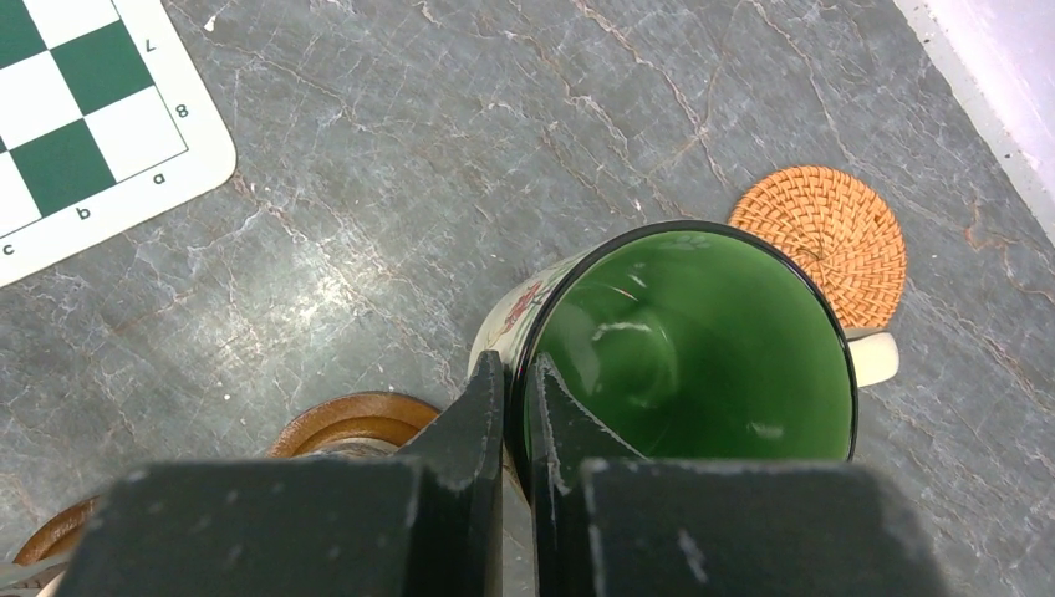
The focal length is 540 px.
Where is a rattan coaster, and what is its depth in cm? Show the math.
Position in the image: (811, 210)
Endpoints: (768, 176), (900, 296)
Span in pixels = √((900 - 768)² + (296 - 176)²) = 178 px
True span ≈ 9.3 cm
Depth = focal length × true span / span in pixels = 540 × 9.3 / 178 = 28.2 cm
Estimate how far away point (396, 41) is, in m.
0.272
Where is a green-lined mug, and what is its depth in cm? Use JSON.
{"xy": [683, 323], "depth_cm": 19.1}
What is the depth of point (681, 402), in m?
0.198
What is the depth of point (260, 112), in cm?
26.5
